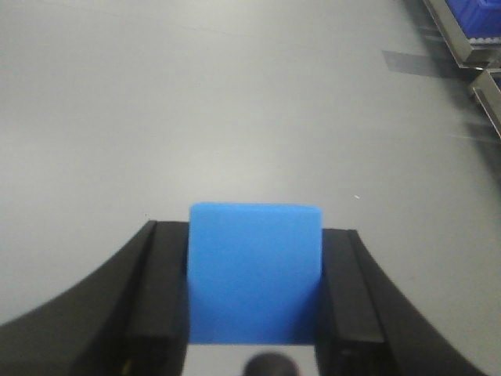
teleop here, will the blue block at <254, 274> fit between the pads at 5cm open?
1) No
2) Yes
2

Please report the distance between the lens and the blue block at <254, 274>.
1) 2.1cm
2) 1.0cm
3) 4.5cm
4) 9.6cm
4

